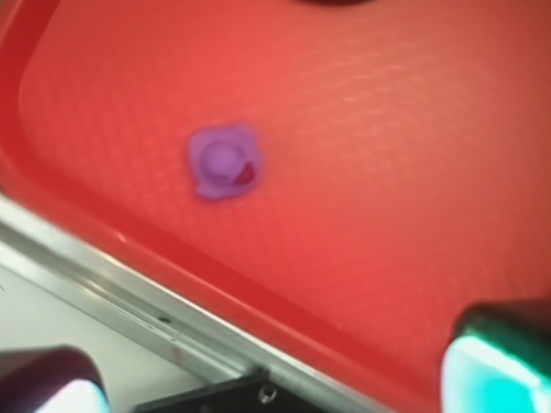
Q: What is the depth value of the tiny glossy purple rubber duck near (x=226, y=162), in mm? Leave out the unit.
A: 209
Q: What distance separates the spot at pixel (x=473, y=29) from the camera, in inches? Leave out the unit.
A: 8.6
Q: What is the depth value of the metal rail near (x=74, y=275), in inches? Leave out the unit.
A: 8.3
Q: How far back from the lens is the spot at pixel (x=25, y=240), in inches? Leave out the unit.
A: 8.3
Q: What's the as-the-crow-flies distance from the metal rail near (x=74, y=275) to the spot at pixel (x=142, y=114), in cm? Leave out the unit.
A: 8.3
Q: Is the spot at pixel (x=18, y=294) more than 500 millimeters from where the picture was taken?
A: no
